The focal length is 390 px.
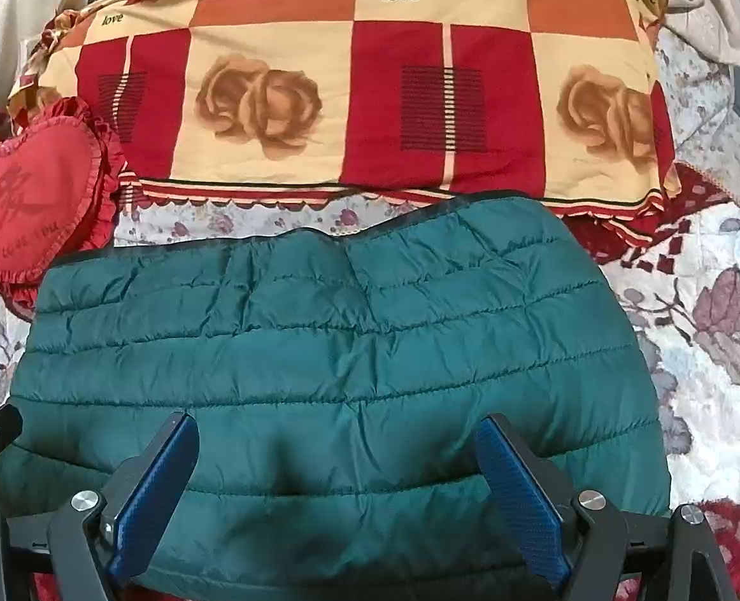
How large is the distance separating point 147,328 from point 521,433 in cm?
21.1

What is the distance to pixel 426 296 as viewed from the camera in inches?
8.70

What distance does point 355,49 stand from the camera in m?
0.477

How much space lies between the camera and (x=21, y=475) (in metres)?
0.157

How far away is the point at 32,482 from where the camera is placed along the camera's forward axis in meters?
0.154

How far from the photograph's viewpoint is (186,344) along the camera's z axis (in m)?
0.196

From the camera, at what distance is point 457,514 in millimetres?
140

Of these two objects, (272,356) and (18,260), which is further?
(18,260)

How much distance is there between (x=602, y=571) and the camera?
49mm

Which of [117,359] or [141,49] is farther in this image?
[141,49]

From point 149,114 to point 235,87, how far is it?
15.3 cm

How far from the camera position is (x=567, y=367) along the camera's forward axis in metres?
0.173

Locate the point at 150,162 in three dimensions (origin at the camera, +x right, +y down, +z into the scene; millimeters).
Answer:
(-338, -221, 519)

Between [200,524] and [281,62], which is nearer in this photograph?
[200,524]

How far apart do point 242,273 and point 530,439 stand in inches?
7.37

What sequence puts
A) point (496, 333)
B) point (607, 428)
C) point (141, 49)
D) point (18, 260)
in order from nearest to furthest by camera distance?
point (607, 428), point (496, 333), point (18, 260), point (141, 49)

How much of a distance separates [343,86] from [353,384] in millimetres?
462

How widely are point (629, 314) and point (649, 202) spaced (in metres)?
0.199

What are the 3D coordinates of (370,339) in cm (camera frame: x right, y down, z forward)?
(0.0, 2.0, 19.9)

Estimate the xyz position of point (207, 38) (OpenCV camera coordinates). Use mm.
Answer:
(-240, -413, 473)

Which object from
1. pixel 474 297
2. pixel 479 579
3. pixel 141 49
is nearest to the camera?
pixel 479 579

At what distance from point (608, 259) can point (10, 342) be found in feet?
2.806

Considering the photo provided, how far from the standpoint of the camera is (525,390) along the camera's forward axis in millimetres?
169
